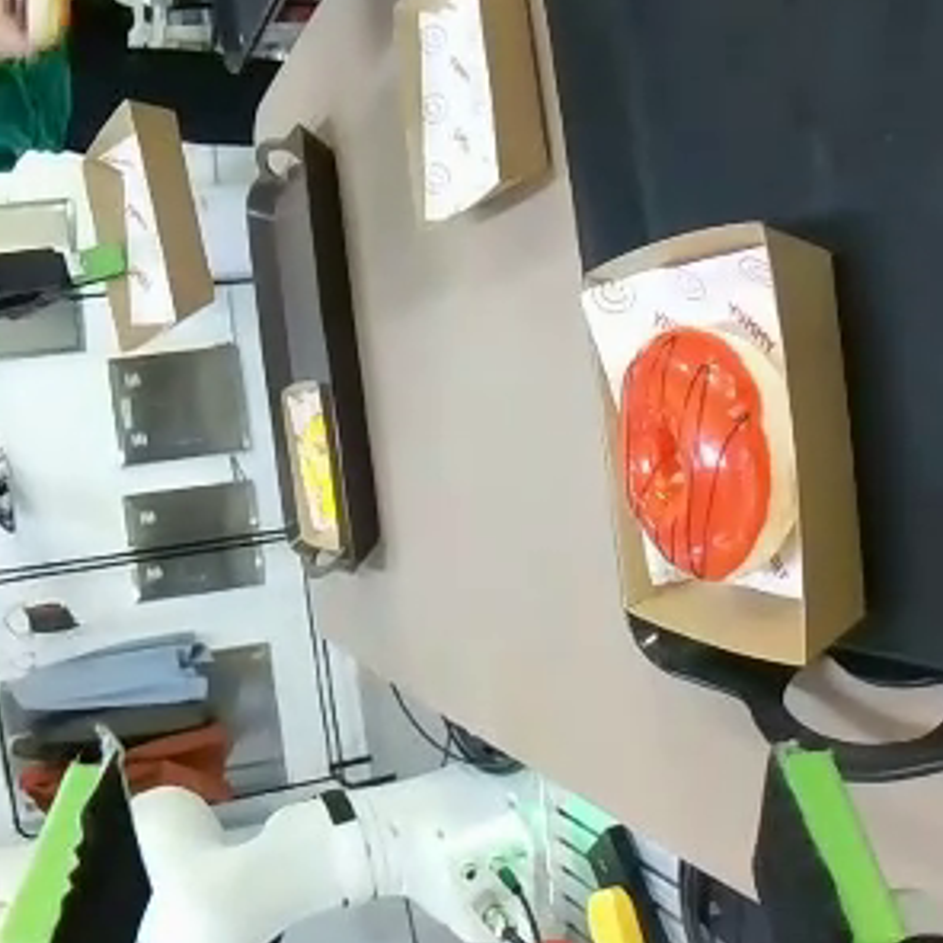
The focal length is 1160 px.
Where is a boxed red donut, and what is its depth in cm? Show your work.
Pixel: (714, 324)
Endpoints: (699, 233), (756, 658)
Size in the image = √((756 - 699)² + (658 - 233)²) = 429 px
True size ≈ 14.7 cm
Distance = focal length × true size / size in the image = 1160 × 14.7 / 429 = 39.7 cm
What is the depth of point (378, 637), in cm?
100.7
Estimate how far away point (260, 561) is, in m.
4.650
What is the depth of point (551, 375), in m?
0.599
